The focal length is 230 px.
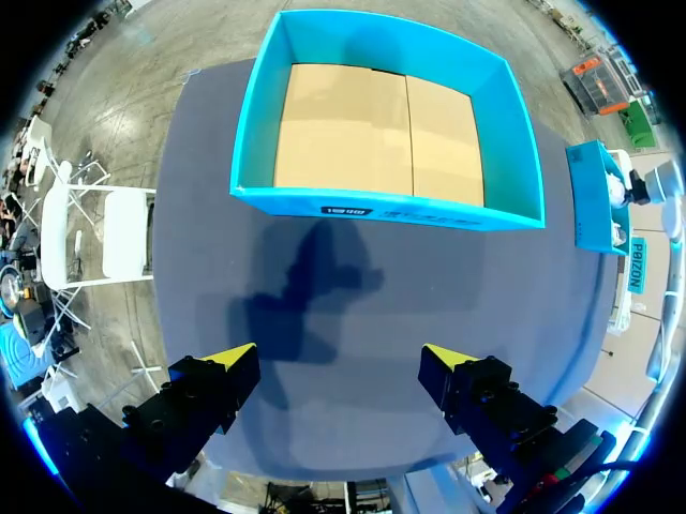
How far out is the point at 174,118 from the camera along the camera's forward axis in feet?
0.927

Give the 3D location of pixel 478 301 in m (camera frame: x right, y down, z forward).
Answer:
(0.251, 0.072, 0.356)

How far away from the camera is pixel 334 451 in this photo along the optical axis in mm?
367

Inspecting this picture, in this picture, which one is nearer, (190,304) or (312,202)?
(312,202)

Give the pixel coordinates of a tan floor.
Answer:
[525, 48]

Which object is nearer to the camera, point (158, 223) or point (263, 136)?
point (263, 136)

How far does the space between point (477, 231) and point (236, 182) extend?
0.372 m

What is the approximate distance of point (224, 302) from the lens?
0.324m

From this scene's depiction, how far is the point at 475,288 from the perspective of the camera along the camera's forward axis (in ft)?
1.157

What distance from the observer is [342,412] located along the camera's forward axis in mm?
357

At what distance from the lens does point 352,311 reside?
33.9cm

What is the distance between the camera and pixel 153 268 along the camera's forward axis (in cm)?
30.8

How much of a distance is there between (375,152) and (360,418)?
0.471 meters

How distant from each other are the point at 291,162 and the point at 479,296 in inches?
15.41

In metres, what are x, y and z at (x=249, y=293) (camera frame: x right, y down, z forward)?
(-0.141, 0.048, 0.326)

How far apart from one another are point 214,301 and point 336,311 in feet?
0.647

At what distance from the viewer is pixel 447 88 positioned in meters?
0.310

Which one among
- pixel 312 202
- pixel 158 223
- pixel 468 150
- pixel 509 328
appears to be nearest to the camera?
pixel 312 202
